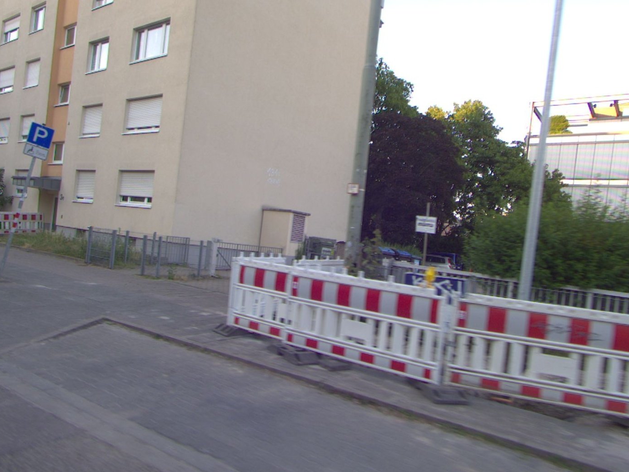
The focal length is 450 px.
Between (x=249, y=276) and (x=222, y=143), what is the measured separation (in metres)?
12.2

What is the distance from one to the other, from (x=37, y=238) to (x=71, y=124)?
5.53 m

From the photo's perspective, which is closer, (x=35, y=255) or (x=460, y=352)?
(x=460, y=352)

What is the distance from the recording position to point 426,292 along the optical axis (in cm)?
815

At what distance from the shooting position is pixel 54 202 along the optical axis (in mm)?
23169

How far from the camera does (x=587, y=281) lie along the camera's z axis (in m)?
8.05

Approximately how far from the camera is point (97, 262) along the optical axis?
14049 mm

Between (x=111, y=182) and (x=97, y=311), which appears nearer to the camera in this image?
(x=97, y=311)

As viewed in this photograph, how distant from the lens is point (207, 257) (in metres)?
15.9

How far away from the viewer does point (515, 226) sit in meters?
9.02

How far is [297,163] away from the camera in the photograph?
2139 cm

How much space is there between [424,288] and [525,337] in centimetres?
370

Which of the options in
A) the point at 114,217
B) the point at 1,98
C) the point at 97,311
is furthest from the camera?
the point at 1,98

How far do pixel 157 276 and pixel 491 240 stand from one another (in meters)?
8.47

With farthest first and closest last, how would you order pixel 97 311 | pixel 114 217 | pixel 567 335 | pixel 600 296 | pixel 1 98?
pixel 1 98, pixel 114 217, pixel 600 296, pixel 97 311, pixel 567 335

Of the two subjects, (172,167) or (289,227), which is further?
(289,227)

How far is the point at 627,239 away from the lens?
8059 millimetres

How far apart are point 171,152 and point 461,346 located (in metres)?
12.7

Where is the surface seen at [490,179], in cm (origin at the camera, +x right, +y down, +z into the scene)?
(1438, -441, 3622)

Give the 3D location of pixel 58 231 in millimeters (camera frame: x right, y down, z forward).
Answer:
(-11882, -185, 21389)

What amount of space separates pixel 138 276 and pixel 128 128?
8.47 m

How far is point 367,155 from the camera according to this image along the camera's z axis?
8770 mm

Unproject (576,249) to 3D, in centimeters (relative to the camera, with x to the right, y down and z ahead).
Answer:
(483, 24, 809)
